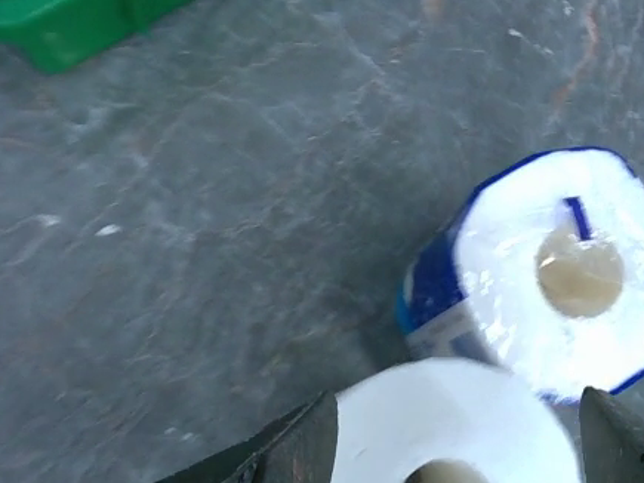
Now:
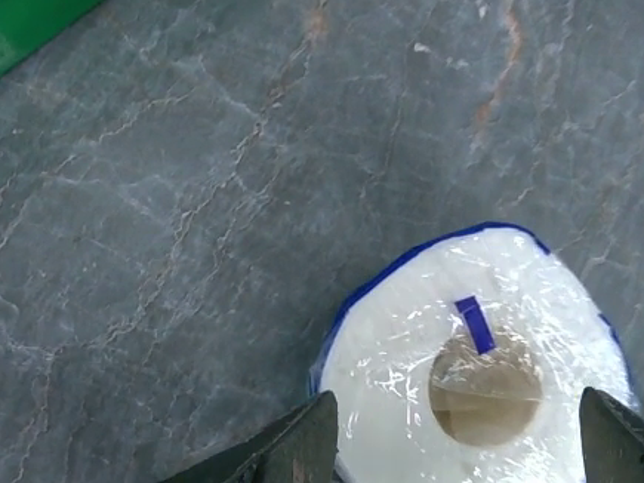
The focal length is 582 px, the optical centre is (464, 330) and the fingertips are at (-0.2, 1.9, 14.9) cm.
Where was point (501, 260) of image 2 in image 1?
[600, 174]
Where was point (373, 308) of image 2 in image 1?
[501, 193]
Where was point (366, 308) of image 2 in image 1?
[496, 192]
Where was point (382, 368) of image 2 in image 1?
[505, 241]
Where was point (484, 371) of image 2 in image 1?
[582, 256]
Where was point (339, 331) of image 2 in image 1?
[474, 207]
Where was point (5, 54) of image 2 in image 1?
out of view
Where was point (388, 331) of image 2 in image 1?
[511, 213]
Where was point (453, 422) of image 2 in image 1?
[555, 293]
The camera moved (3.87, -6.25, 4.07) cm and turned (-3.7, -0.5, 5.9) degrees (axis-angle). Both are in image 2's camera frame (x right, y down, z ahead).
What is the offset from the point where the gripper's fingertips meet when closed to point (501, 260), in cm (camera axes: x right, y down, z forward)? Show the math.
Same point in image 1: (600, 174)
Lens distortion: small
Corrected for the turn = (600, 174) rotated by (3.7, 0.5, -5.9) degrees = (589, 119)
Disparity in y = 119 - 260 = -141 px
Pixels from centre = 119 - 330 = -211 px
Depth = (focal length × move down - pixels from centre × move ahead) / disparity = (582 × (-6.25) - (-211) × 4.07) / (-141) = (-3637.5 - (-858.77)) / (-141) = -2778.73 / (-141) = 19.7 cm
Right of the camera = (x - centre x) × depth / focal length = (501 - 464) × 19.7 / 582 = 1.3 cm
Down from the camera = (y - centre y) × depth / focal length = (260 - 330) × 19.7 / 582 = -2.4 cm
Offset = (right, down, depth) - fingertips = (1.3, -2.4, 19.7) - (-0.2, 1.9, 14.9) = (1.5, -4.3, 4.8) cm
Would the fingertips close on that exact spot? no
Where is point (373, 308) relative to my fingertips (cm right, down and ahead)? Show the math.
Same point in image 1: (501, 193)
Lens distortion: small
Corrected for the turn = (501, 193) rotated by (3.7, 0.5, -5.9) degrees = (490, 149)
Disparity in y = 149 - 308 = -159 px
Pixels from centre = 149 - 330 = -181 px
Depth = (focal length × move down - pixels from centre × move ahead) / disparity = (582 × (-6.25) - (-181) × 4.07) / (-159) = (-3637.5 - (-736.67)) / (-159) = -2900.83 / (-159) = 18.2 cm
Right of the camera = (x - centre x) × depth / focal length = (373 - 464) × 18.2 / 582 = -2.8 cm
Down from the camera = (y - centre y) × depth / focal length = (308 - 330) × 18.2 / 582 = -0.7 cm
Offset = (right, down, depth) - fingertips = (-2.8, -0.7, 18.2) - (-0.2, 1.9, 14.9) = (-2.6, -2.6, 3.3) cm
Would the fingertips close on that exact spot? no
